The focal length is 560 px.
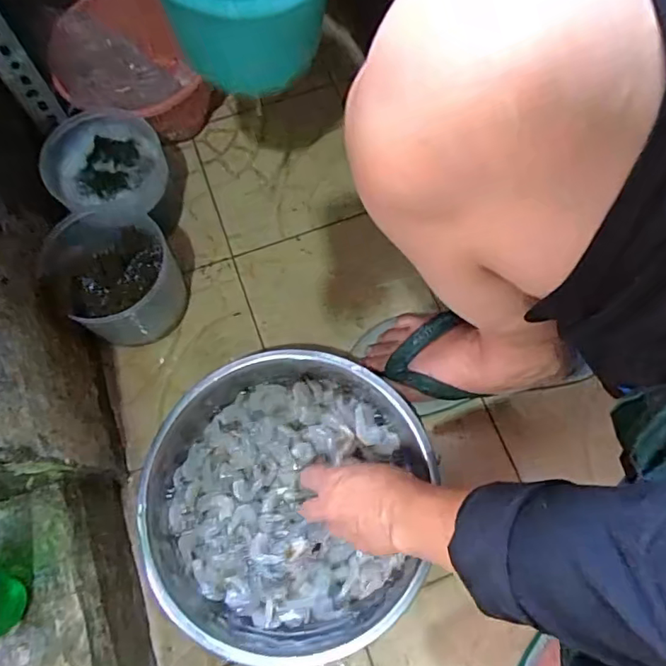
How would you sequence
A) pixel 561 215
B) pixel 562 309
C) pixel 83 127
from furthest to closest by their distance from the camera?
pixel 83 127 > pixel 562 309 > pixel 561 215

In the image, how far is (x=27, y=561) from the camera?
1.502 feet

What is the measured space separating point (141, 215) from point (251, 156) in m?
0.19

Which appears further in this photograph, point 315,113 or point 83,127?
point 315,113

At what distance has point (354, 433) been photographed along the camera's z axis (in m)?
0.54

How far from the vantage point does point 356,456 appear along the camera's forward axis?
54.3cm

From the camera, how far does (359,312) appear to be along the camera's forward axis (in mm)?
628

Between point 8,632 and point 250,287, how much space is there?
1.286 feet

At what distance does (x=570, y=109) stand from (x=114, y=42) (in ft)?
2.06

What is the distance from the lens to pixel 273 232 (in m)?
0.67

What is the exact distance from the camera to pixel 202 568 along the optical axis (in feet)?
1.68

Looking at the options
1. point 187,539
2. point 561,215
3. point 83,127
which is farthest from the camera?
point 83,127

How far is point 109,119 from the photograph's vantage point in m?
0.61

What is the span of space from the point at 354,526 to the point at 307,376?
0.17 meters

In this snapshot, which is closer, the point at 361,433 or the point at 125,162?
the point at 361,433

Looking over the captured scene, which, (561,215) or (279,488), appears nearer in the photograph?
(561,215)

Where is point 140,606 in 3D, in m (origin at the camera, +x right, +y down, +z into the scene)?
(-0.176, 0.250, 0.507)

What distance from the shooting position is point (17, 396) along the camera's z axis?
0.42 meters

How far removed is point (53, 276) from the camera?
516mm

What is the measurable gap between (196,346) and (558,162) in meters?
0.49

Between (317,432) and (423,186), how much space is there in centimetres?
36.6

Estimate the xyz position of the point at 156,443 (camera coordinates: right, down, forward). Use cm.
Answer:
(-16.2, 10.2, 51.1)

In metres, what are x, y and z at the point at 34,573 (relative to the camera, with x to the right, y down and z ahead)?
(-0.244, 0.197, 0.455)
